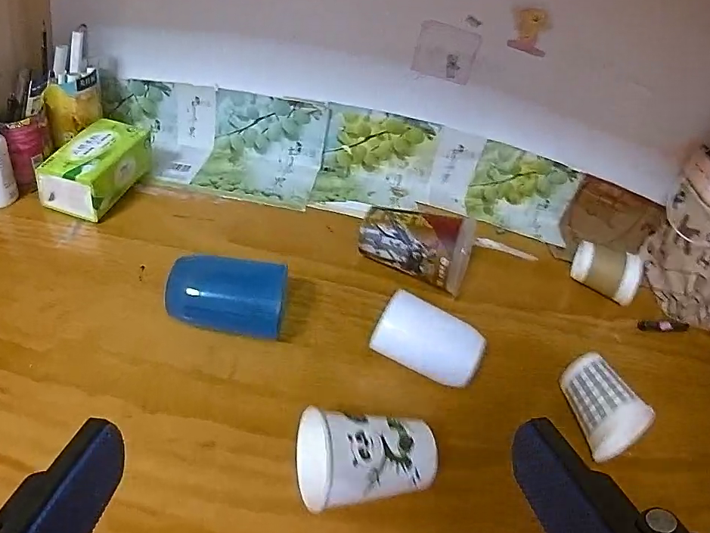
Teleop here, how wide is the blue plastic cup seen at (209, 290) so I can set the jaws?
6.3 cm
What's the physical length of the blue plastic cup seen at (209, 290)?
10.1 cm
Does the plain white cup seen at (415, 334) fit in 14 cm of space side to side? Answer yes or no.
yes
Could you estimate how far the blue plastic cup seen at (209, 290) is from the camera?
37.9 cm
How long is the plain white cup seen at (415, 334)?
9.1 cm
